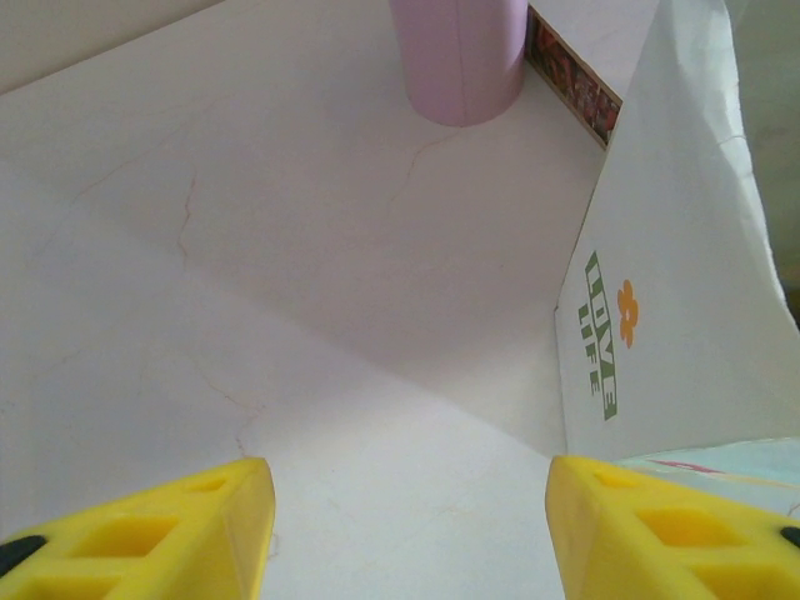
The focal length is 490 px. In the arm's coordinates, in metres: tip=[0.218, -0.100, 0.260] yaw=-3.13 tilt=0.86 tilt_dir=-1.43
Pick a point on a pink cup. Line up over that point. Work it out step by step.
Pink cup: pixel (463, 46)
Spot straight below the gripper: (464, 502)
Offset right in the image ≈ 0.019 m
Offset up in the image ≈ 0.301 m
Image right, in the arm's axes = (cos(yaw), sin(yaw)) = (cos(-3.13), sin(-3.13)) = (-1.000, -0.012)
Image up, in the arm's axes = (-sin(yaw), cos(yaw)) = (0.012, -1.000)
Move = offset right * image right + offset up * image up = 0.019 * (-1.000, -0.012) + 0.301 * (0.012, -1.000) = (-0.015, -0.301) m
Target = tip + move = (0.218, -0.100) + (-0.015, -0.301) = (0.203, -0.401) m
Distance to move = sqrt((-0.015)^2 + (-0.301)^2) = 0.301 m
Lined up to begin with (within 0.02 m)? 0.301 >= 0.02, so no
